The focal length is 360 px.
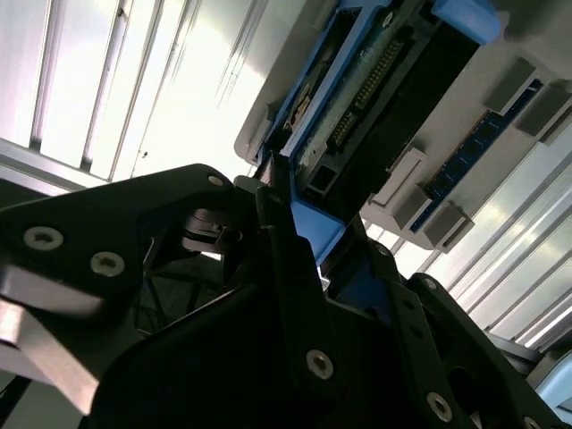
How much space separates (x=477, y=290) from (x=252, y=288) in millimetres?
356

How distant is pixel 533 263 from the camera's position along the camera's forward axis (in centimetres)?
35.0

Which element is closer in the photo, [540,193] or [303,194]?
[303,194]

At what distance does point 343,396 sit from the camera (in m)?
0.061

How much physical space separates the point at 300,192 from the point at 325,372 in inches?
2.77

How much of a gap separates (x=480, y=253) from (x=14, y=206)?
1.215 feet

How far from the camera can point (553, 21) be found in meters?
0.113

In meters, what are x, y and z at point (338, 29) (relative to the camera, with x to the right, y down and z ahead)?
(0.028, -0.095, 0.182)

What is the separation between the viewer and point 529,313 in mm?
383

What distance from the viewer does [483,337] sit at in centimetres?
10.1

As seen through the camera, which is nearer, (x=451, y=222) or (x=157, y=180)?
(x=157, y=180)

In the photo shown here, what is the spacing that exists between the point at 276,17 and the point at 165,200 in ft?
0.665

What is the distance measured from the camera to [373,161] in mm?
114

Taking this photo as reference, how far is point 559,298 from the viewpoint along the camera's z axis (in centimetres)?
37.4

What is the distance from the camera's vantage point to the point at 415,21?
0.098 meters

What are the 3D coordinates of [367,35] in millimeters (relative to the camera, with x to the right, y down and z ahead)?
(30, -64, 126)
